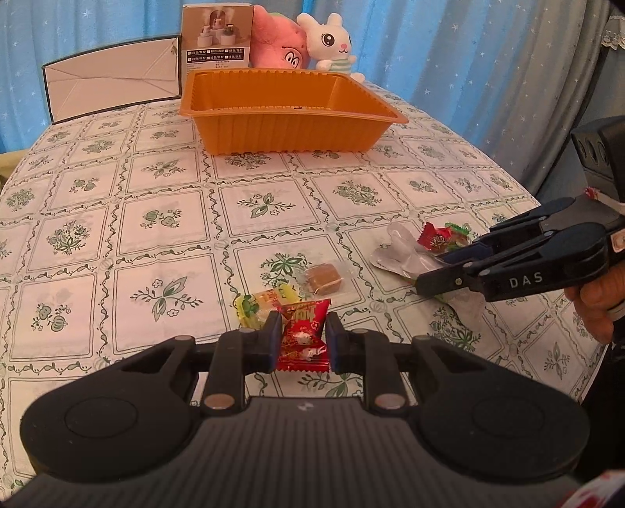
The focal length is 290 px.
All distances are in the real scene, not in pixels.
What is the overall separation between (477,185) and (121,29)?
96.1 centimetres

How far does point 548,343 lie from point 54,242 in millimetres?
490

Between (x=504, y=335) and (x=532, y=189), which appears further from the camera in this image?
(x=532, y=189)

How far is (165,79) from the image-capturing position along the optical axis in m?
0.422

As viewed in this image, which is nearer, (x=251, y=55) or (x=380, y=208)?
(x=380, y=208)

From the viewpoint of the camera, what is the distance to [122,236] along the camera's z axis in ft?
0.732

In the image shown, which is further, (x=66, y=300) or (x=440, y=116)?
(x=440, y=116)

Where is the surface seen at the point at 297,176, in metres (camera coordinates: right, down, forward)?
(-0.009, -0.078, 0.319)

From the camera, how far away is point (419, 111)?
57.5 cm

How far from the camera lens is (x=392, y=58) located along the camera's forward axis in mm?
764

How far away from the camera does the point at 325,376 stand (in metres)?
0.172

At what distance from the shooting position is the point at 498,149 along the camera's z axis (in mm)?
1015

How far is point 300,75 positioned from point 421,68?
0.621 m

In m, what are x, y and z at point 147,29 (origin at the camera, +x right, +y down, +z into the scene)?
(-0.461, -0.638, 0.579)

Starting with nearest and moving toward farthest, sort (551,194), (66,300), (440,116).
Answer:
(66,300), (440,116), (551,194)

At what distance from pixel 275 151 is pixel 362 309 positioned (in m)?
0.224

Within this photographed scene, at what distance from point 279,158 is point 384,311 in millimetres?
221

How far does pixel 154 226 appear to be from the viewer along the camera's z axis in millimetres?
237

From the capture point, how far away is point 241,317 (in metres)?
0.189

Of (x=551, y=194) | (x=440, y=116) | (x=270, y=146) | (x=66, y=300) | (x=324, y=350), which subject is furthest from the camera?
(x=551, y=194)

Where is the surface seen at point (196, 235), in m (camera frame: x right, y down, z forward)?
(-0.093, -0.010, 0.239)

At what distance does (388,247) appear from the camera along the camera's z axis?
10.14 inches

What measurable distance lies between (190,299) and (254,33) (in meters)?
0.530
